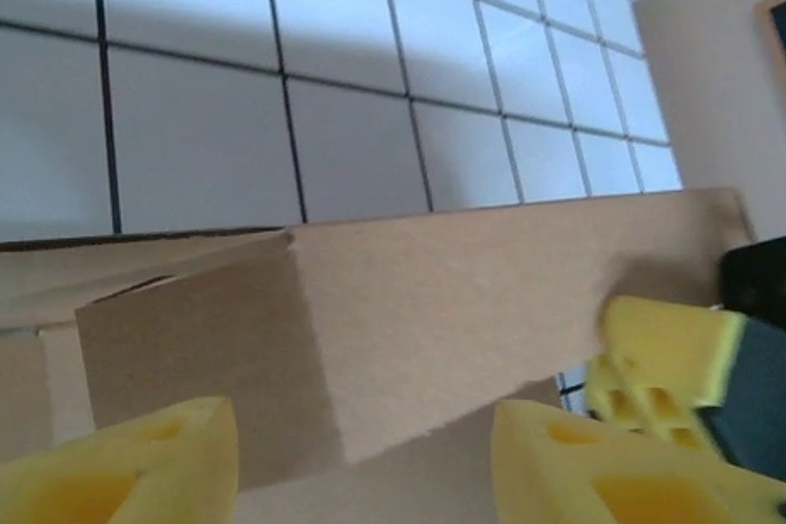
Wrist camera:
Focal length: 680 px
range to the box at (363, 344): 14.0 centimeters
